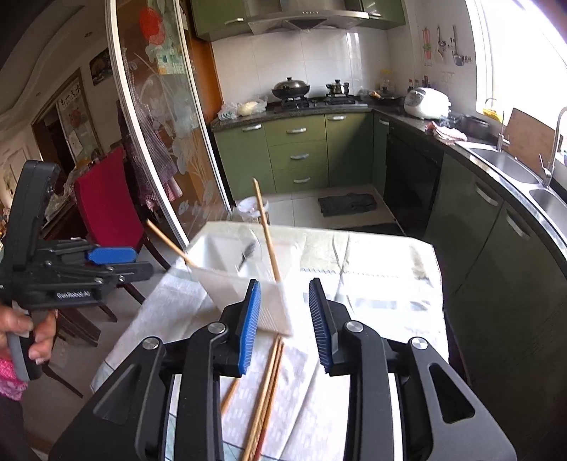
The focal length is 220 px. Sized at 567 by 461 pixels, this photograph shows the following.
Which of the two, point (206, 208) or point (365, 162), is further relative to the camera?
point (365, 162)

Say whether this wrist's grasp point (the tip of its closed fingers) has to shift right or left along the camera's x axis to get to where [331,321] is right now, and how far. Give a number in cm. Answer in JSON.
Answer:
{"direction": "right", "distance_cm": 2.0}

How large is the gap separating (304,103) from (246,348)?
190.8cm

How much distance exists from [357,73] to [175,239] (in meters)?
2.353

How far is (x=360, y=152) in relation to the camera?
5.425ft

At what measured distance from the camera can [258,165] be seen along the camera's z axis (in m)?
1.753

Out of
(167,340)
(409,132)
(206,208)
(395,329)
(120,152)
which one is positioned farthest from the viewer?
(206,208)

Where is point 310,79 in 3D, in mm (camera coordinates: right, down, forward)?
(277, -1478, 1698)

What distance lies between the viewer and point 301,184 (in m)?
1.886

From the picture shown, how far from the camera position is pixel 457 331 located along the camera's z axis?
72.0 centimetres

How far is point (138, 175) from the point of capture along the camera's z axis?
3.481 feet

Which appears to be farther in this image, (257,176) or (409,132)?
(257,176)

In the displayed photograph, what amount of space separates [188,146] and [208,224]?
2.819 ft

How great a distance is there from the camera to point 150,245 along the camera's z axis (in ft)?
4.268

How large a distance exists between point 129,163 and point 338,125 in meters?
1.500

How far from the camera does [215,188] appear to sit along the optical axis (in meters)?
1.656

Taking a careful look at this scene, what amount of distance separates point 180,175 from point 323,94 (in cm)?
157.2

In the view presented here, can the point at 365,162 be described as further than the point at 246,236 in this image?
Yes

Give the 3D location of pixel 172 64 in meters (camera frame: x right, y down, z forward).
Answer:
(-0.673, -1.040, 0.908)

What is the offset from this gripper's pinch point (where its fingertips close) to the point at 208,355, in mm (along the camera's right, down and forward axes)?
(-26, 4, -66)

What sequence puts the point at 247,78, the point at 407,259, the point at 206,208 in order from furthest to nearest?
the point at 247,78 > the point at 206,208 > the point at 407,259

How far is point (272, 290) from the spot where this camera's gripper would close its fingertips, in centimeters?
10.9

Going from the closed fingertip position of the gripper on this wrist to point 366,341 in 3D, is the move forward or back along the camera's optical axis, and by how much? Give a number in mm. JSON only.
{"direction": "back", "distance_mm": 59}

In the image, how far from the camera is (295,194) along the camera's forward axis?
1.958m

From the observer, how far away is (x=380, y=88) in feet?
5.379

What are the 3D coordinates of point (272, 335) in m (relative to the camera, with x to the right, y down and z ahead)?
(-0.015, 0.167, 0.333)

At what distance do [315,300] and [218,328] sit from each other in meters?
0.050
